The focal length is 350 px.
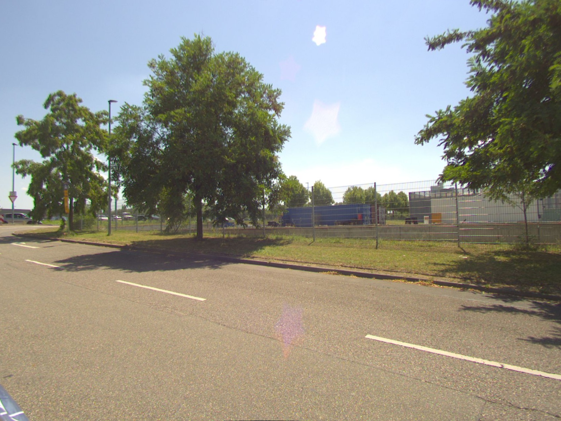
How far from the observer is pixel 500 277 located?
6.97 metres

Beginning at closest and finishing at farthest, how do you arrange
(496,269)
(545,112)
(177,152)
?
1. (545,112)
2. (496,269)
3. (177,152)

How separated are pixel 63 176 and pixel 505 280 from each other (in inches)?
977

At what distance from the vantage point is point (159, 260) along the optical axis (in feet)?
35.0

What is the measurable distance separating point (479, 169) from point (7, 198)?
4206 cm

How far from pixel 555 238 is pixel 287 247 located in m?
7.90

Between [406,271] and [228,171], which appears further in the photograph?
[228,171]

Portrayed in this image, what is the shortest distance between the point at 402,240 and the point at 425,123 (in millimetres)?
4211

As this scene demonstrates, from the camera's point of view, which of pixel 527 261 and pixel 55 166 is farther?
pixel 55 166

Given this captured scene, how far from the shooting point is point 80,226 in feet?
83.2

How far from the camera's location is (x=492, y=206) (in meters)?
34.4

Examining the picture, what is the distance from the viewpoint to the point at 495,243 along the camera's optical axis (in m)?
10.8

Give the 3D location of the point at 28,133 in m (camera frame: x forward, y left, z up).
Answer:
(20.62, 15.34, 4.57)

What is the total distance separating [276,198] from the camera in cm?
1433

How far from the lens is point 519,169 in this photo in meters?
7.54

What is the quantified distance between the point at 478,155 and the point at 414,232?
17.8 ft

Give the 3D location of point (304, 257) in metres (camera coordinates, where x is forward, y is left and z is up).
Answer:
(9.89, -0.68, -1.29)

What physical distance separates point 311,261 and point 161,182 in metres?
6.02

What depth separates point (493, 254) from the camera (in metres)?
9.03

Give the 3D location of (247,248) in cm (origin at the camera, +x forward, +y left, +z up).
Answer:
(1235, 117, -131)

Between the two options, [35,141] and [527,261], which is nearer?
[527,261]

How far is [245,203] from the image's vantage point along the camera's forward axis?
13.2 metres

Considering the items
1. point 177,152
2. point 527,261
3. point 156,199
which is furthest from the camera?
point 156,199
